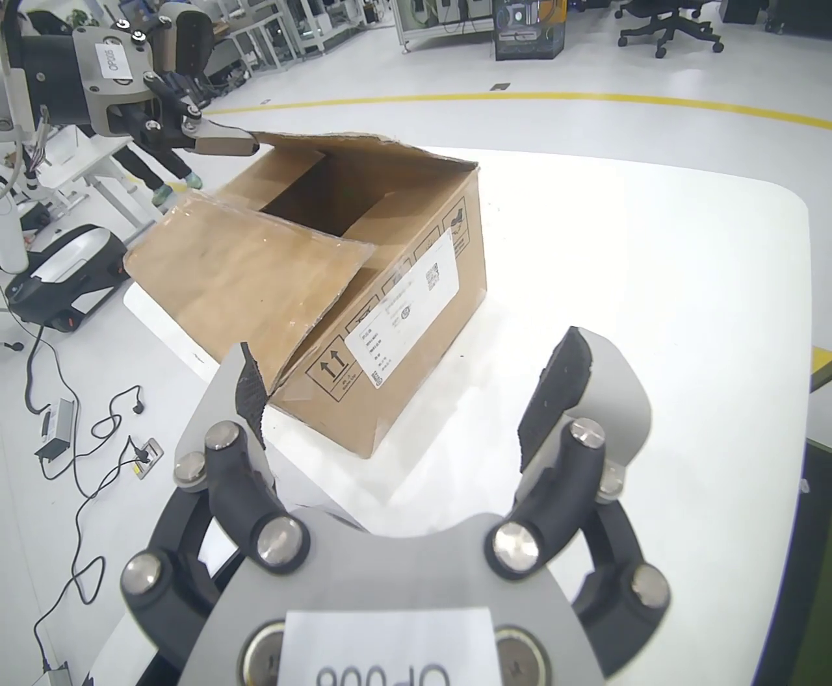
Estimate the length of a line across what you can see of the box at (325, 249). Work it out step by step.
Physical span ≈ 30.4 cm
Edges: (232, 181), (452, 341)
Apparent span = √((452 - 232)² + (341 - 181)²) = 272 px
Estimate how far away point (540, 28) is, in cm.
207.0
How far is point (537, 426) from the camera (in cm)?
9.4
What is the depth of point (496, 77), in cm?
215.7
